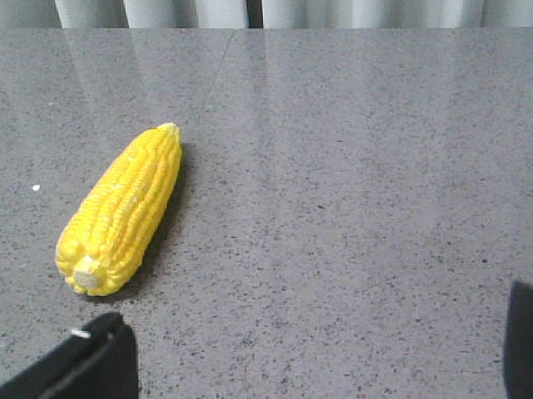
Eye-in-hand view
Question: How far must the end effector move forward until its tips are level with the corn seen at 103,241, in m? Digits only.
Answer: 0.217

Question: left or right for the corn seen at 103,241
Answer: left

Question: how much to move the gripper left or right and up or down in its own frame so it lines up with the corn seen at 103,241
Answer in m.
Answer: left 0.130, down 0.079

